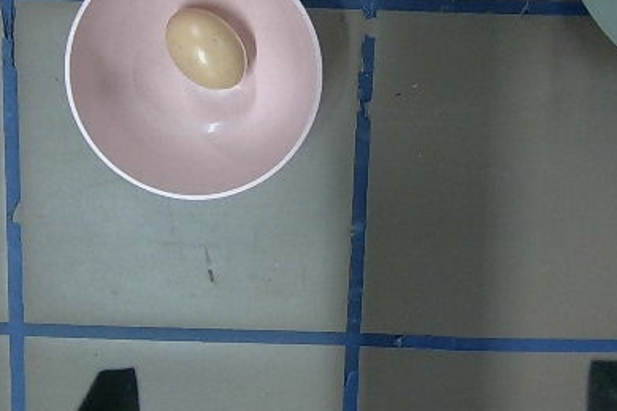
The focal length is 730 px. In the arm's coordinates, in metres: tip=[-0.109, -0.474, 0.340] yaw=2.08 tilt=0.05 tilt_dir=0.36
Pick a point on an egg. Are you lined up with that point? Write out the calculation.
Egg: at (203, 43)
Going straight down, the gripper lands at: (322, 129)
Error right in the picture: about -0.074 m
Error up in the picture: about 0.061 m
Picture right, in the arm's axes = (cos(yaw), sin(yaw)) = (cos(2.08), sin(2.08)) = (-0.487, 0.873)
Picture up, in the arm's axes = (-sin(yaw), cos(yaw)) = (-0.873, -0.487)
Move = error right * picture right + error up * picture up = -0.074 * (-0.487, 0.873) + 0.061 * (-0.873, -0.487) = (-0.017, -0.094) m
Goal = tip + move = (-0.109, -0.474) + (-0.017, -0.094) = (-0.126, -0.568) m
Distance to move = sqrt((-0.017)^2 + (-0.094)^2) = 0.096 m
Lined up (within 0.02 m)? 0.096 >= 0.02, so no
